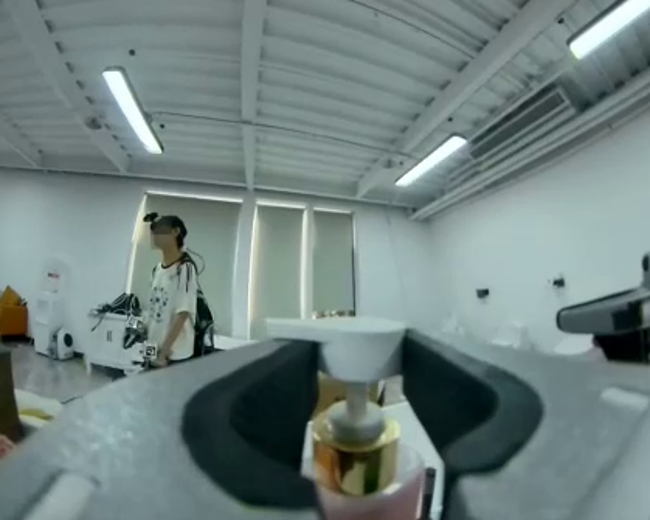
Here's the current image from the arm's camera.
**How far is the ribbed ceiling at column 311, row 11 from me, looking through this camera? Measure in meters.**
1.01m

**Hey, which is nearer the camera, point column 315, row 106 or point column 306, row 219?**
Point column 315, row 106

**Compute the depth difference, point column 300, row 263 minus point column 362, row 93. Measure in meters.**
1.82m

